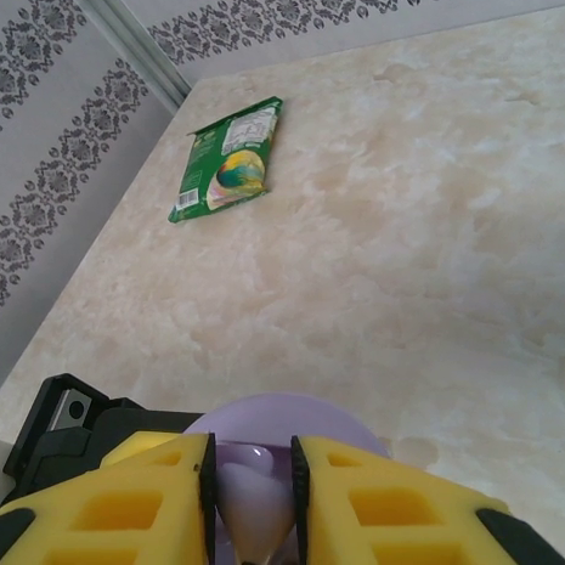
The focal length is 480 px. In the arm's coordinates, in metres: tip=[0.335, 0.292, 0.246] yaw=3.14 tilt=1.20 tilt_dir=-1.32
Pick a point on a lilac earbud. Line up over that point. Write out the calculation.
Lilac earbud: at (250, 498)
Going straight down, the gripper lands at: (258, 459)
Gap right in the picture ≈ -0.002 m
Gap up in the picture ≈ -0.007 m
Picture right, in the arm's axes = (cos(yaw), sin(yaw)) = (cos(3.14), sin(3.14)) = (-1.000, 0.002)
Picture up, in the arm's axes = (-sin(yaw), cos(yaw)) = (-0.002, -1.000)
Move = gap right * picture right + gap up * picture up = -0.002 * (-1.000, 0.002) + (-0.007) * (-0.002, -1.000) = (0.002, 0.007) m
Goal = tip + move = (0.335, 0.292) + (0.002, 0.007) = (0.337, 0.299) m
Length of the move = sqrt(0.002^2 + 0.007^2) = 0.007 m
Lined up to begin with (within 0.02 m)? 0.007 < 0.02, so yes
